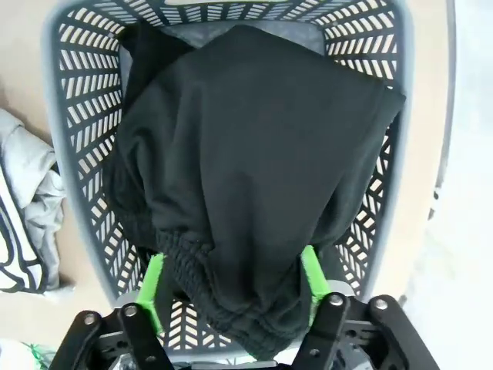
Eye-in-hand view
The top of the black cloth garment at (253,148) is 17.6 cm above the work surface.
